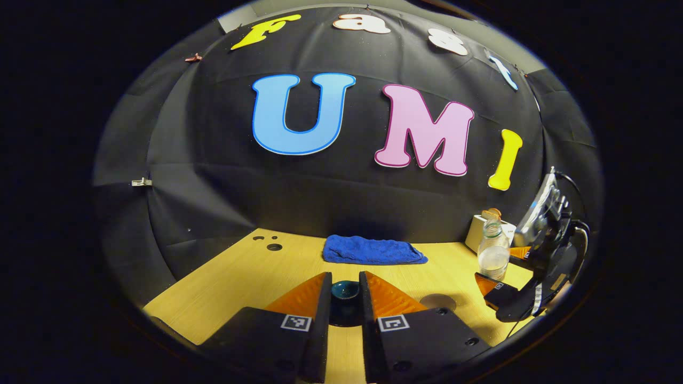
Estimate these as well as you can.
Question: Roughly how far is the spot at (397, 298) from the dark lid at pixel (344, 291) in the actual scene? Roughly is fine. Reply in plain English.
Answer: The Euclidean distance from the spot at (397, 298) to the dark lid at pixel (344, 291) measures 4cm.

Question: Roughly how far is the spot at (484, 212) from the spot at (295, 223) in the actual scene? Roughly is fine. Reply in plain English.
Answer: The Euclidean distance from the spot at (484, 212) to the spot at (295, 223) measures 77cm.

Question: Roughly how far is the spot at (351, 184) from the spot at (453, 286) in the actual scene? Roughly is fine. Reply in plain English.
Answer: The Euclidean distance from the spot at (351, 184) to the spot at (453, 286) measures 48cm.

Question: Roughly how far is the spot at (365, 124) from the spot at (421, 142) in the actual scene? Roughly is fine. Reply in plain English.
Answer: The Euclidean distance from the spot at (365, 124) to the spot at (421, 142) measures 19cm.

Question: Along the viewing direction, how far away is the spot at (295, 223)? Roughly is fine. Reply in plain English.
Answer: From where the picture was taken, the spot at (295, 223) is about 61cm away.

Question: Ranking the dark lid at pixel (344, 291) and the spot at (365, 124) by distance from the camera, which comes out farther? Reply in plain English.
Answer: Of the two, the dark lid at pixel (344, 291) and the spot at (365, 124), the farther is the spot at (365, 124).

